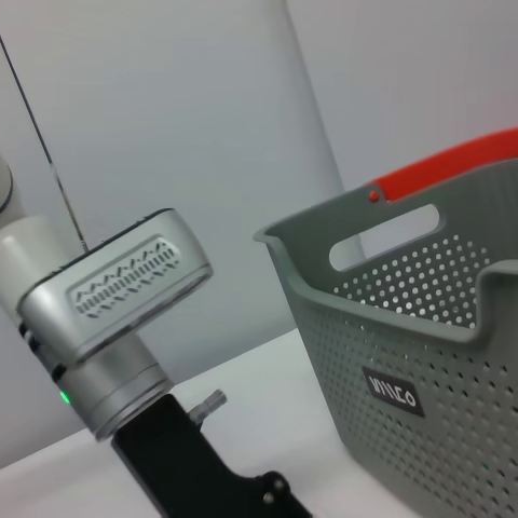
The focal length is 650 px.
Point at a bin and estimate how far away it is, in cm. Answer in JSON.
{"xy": [432, 324], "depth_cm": 32.1}
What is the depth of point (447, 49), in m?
0.631
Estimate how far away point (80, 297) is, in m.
0.370
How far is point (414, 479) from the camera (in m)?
0.409
